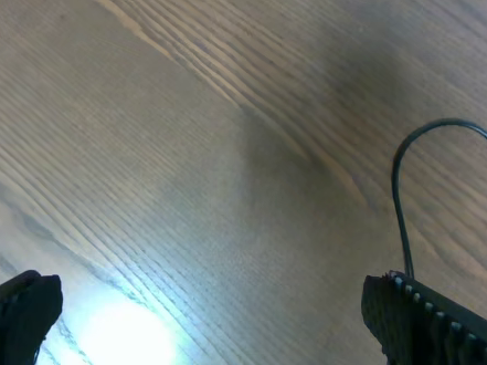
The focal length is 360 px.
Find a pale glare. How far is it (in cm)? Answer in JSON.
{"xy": [128, 337], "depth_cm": 29.4}
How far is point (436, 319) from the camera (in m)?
0.074
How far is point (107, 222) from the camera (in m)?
0.311
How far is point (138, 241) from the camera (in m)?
0.308
